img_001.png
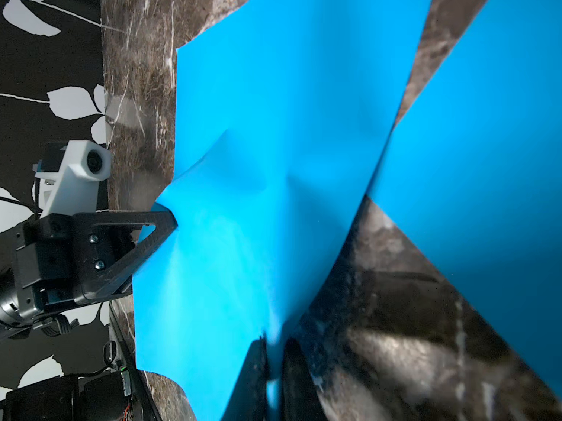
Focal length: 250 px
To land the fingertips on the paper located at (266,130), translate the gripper 0 centimeters to the left, 6 centimeters up and 5 centimeters forward.
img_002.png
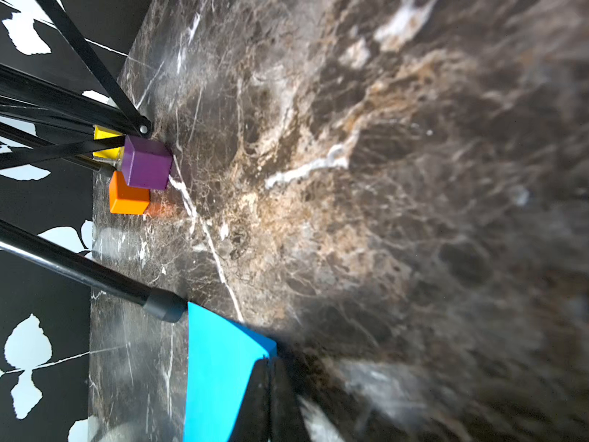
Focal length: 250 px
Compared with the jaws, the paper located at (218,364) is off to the left.
